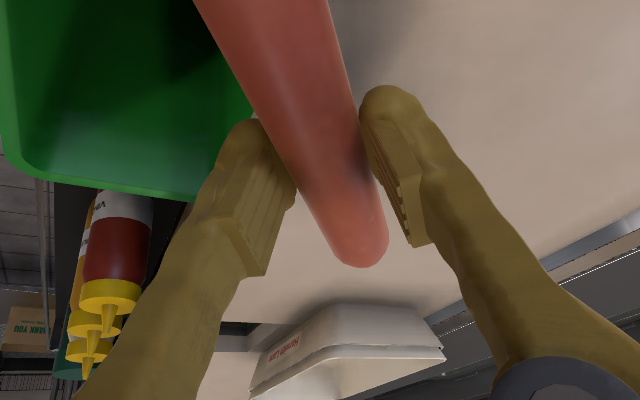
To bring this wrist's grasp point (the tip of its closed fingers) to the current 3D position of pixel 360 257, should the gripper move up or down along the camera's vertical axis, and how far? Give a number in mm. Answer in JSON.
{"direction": "down", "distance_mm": 37}

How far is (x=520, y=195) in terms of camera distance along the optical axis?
236 mm

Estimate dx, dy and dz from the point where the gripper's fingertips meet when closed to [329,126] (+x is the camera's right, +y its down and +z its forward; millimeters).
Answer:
(0, -1, -31)

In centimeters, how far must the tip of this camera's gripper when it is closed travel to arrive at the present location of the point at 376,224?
3.5

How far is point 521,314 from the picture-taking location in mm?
66

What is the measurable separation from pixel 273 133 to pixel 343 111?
1.7 cm

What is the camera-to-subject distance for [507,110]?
17.6 cm

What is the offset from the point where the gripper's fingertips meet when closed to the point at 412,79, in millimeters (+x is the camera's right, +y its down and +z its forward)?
(31, -26, 22)

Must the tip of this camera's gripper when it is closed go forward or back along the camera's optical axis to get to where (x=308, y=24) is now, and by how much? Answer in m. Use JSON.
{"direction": "back", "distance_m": 0.053}

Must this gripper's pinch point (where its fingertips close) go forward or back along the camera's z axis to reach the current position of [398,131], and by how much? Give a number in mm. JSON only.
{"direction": "back", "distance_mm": 25}

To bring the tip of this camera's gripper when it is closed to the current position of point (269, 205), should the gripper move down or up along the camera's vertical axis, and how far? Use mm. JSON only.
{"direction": "down", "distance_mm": 18}

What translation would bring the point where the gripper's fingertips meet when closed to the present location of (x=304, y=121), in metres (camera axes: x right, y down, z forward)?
(-0.005, -0.001, -0.035)

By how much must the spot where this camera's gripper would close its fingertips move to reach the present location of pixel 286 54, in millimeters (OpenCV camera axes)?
(-8, -11, -51)

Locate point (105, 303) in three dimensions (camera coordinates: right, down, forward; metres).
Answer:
(-0.234, 0.113, 0.489)

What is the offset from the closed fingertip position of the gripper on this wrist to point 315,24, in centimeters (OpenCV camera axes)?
(-0.3, -1.7, -5.1)

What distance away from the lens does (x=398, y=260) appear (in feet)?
0.969

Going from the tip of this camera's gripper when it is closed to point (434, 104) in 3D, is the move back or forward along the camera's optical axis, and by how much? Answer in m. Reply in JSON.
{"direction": "forward", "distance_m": 0.035}

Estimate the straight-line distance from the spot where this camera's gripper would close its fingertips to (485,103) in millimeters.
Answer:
75

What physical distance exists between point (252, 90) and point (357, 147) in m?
0.036

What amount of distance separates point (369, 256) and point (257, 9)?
11.0 centimetres
